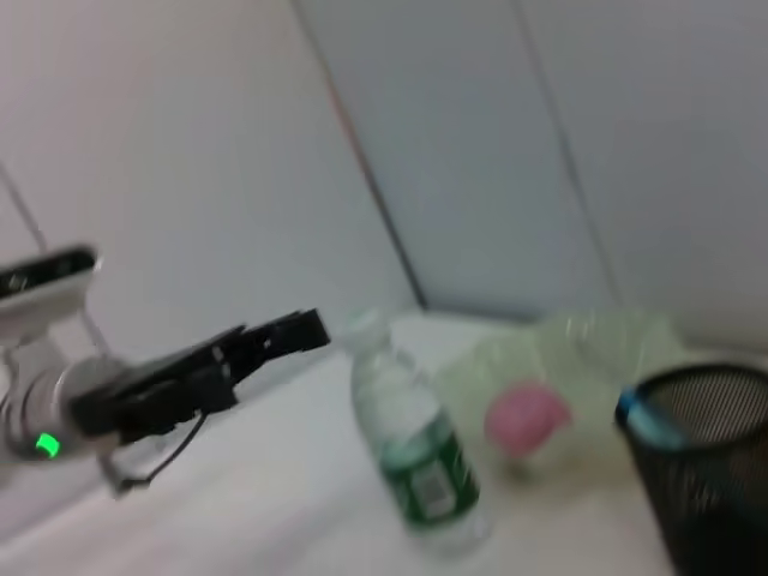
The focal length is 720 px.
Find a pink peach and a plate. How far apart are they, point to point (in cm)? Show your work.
Pink peach: at (527, 421), depth ≈ 52.1 cm
Plate: at (600, 348), depth ≈ 63.1 cm
Gap across the image ≈ 9.4 cm
Depth gap = 63.1 - 52.1 = 11.0 cm
Total distance = √(gap across the image² + depth gap²) = √(9.4² + 11.0²) = 14.5 cm
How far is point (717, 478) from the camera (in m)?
0.34
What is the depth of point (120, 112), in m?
0.83
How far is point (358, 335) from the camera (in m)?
0.45
